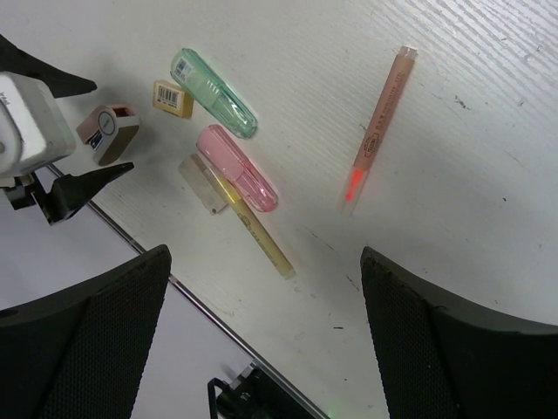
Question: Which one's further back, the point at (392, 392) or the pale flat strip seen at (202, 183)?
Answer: pale flat strip seen at (202, 183)

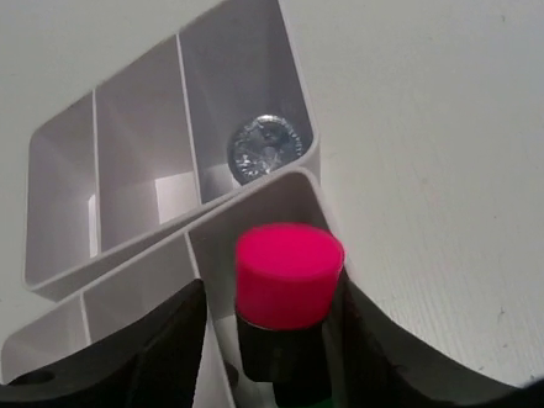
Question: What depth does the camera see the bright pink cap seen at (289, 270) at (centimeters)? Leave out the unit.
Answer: 11

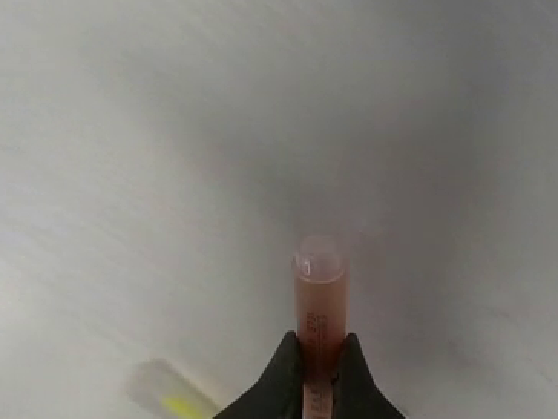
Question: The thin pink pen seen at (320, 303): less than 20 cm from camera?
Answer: yes

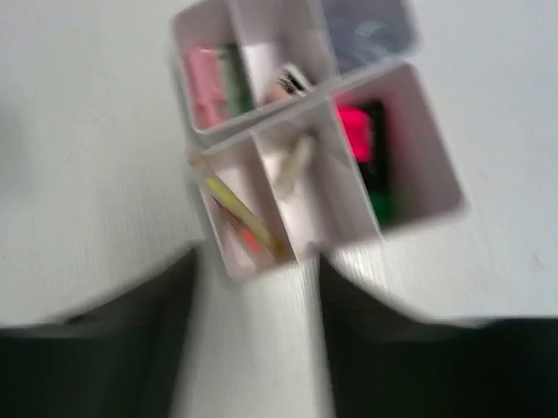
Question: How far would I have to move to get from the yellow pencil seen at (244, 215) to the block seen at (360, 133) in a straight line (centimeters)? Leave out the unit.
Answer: 10

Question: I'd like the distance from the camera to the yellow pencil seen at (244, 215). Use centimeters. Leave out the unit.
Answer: 29

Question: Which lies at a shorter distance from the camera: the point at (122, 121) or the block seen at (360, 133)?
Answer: block seen at (360, 133)

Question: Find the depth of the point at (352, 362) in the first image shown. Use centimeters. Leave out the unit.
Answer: 31

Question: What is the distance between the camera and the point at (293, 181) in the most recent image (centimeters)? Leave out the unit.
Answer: 30

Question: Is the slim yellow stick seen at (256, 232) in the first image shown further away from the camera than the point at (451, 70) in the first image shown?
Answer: yes

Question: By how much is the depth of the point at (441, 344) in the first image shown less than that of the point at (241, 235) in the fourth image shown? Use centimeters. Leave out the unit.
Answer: 23

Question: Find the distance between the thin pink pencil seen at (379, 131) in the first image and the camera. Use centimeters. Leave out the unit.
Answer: 23

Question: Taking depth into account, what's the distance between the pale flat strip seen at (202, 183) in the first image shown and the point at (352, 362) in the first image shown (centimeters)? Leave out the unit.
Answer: 21

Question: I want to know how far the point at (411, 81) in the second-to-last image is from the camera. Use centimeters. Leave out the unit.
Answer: 11

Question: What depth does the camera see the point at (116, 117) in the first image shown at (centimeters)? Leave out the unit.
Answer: 30

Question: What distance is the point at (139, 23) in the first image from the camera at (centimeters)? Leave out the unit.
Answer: 28

